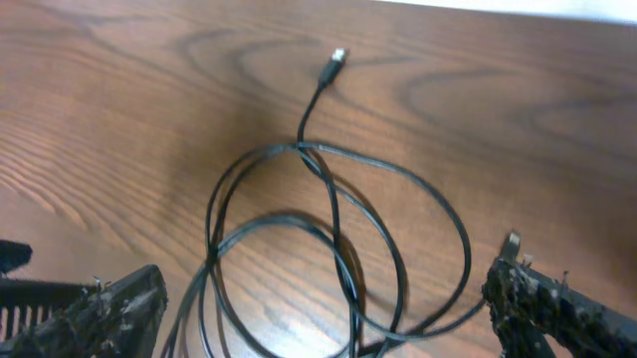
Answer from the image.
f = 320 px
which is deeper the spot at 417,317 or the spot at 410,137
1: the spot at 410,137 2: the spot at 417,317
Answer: 1
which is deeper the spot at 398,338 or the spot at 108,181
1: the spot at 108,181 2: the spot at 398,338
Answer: 1
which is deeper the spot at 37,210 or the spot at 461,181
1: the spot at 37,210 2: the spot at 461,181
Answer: 1
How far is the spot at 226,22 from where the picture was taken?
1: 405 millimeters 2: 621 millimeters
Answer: 1
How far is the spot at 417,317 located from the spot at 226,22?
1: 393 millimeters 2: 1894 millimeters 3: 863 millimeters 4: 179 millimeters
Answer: 1
